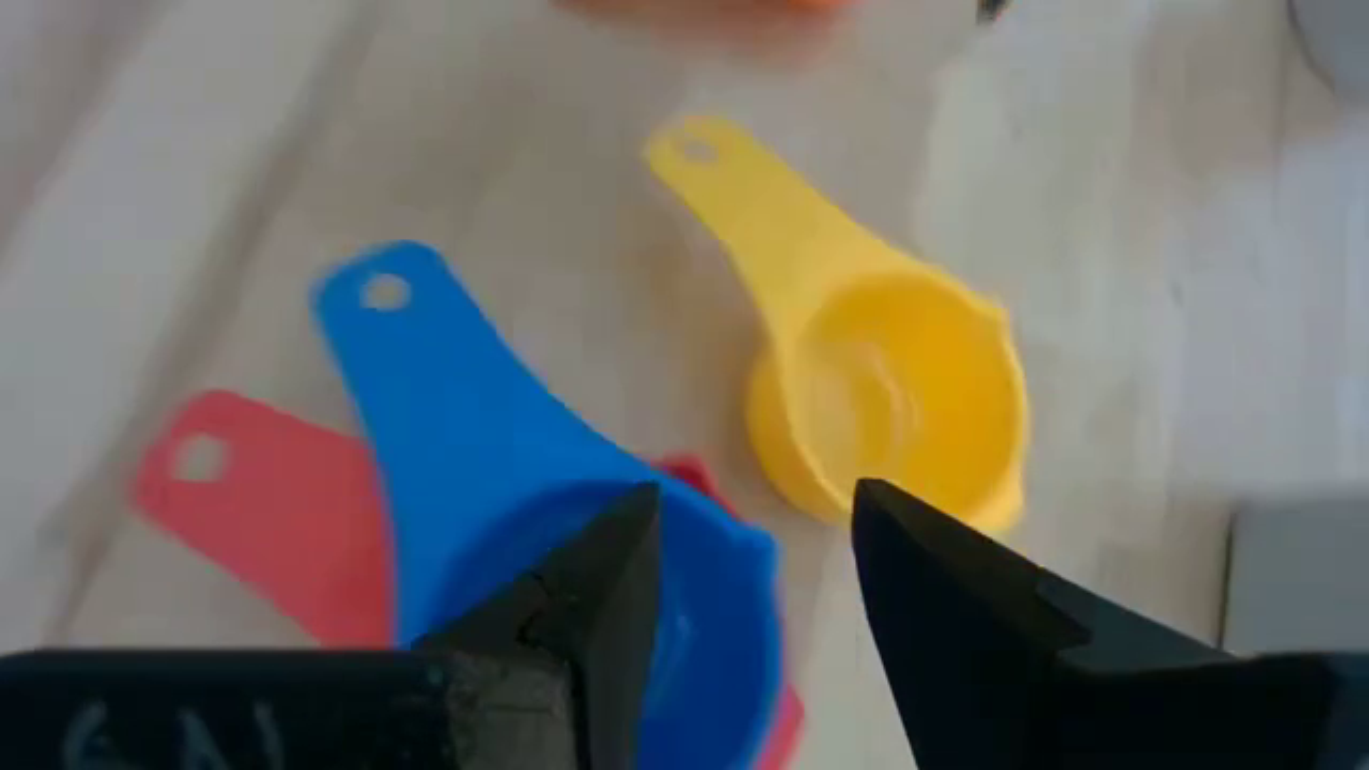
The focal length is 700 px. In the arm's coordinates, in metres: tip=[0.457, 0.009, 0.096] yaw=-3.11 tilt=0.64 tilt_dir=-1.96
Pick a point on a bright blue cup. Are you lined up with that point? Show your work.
Bright blue cup: at (503, 482)
Where the gripper would land, going straight down: (679, 519)
Offset right in the image ≈ -0.038 m
Offset up in the image ≈ 0.006 m
Image right, in the arm's axes = (cos(yaw), sin(yaw)) = (cos(-3.11), sin(-3.11)) = (-1.000, -0.032)
Image up, in the arm's axes = (-sin(yaw), cos(yaw)) = (0.032, -1.000)
Move = offset right × image right + offset up × image up = -0.038 × (-1.000, -0.032) + 0.006 × (0.032, -1.000) = (0.038, -0.005) m
Target = tip + move = (0.457, 0.009) + (0.038, -0.005) = (0.495, 0.004) m
Length of the move = √(0.038² + (-0.005)²) = 0.038 m
Lined up (within 0.02 m)? 0.038 ≥ 0.02, so no
